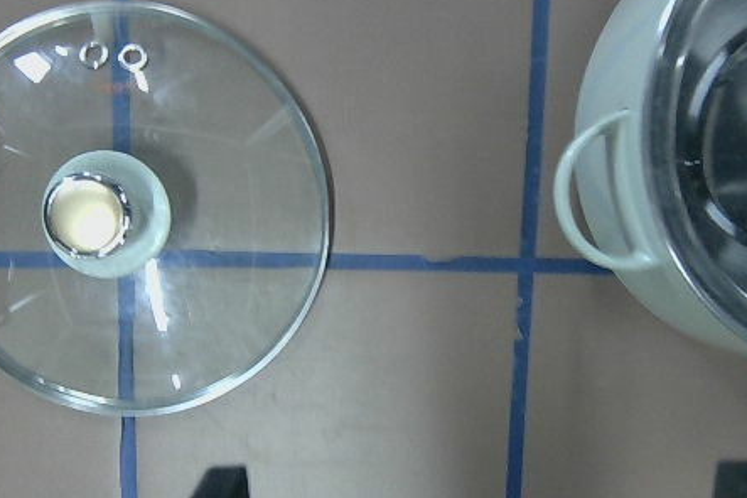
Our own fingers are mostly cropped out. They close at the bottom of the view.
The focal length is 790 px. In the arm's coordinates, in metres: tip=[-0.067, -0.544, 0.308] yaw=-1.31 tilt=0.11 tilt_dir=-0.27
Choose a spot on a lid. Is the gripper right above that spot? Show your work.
Lid: pixel (123, 196)
Where the gripper would land: (426, 300)
Error right in the image ≈ -0.157 m
Error up in the image ≈ 0.064 m
Image right, in the arm's axes = (cos(yaw), sin(yaw)) = (cos(-1.31), sin(-1.31)) = (0.258, -0.966)
Image up, in the arm's axes = (-sin(yaw), cos(yaw)) = (0.966, 0.258)
Move = error right × image right + error up × image up = -0.157 × (0.258, -0.966) + 0.064 × (0.966, 0.258) = (0.021, 0.168) m
Target = tip + move = (-0.067, -0.544) + (0.021, 0.168) = (-0.046, -0.376) m
Distance to move = √(0.021² + 0.168²) = 0.169 m
Lined up (within 0.02 m)? 0.169 ≥ 0.02, so no
